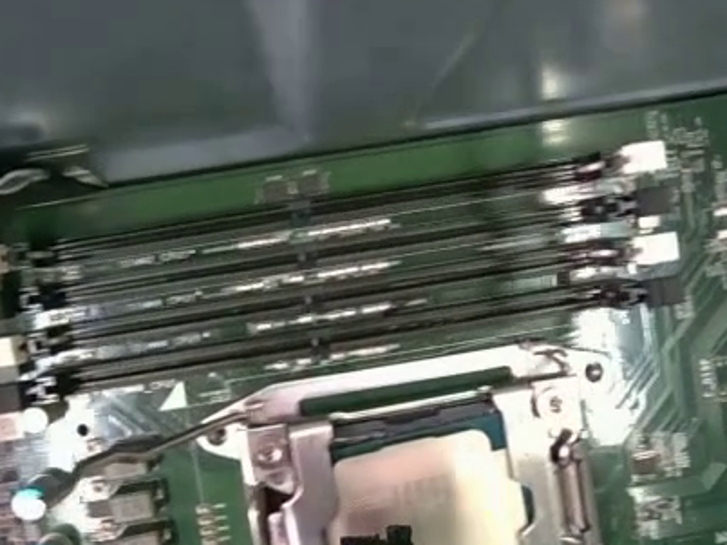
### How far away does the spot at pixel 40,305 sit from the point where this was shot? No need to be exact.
Estimated at 16 centimetres.

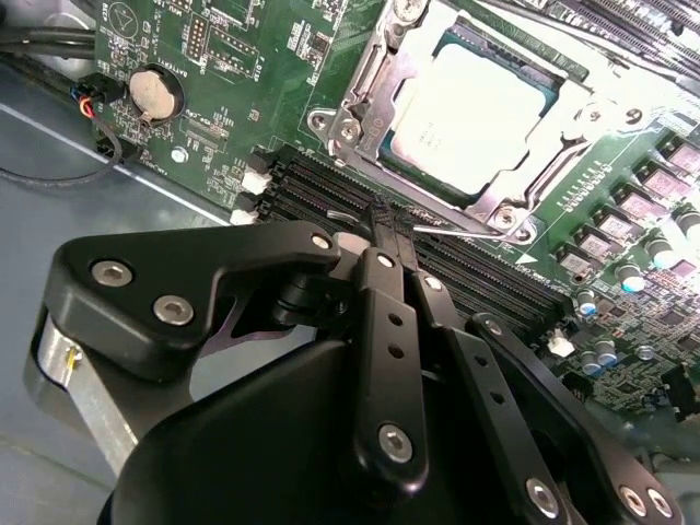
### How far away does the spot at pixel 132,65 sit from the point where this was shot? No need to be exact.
Estimated at 18 centimetres.

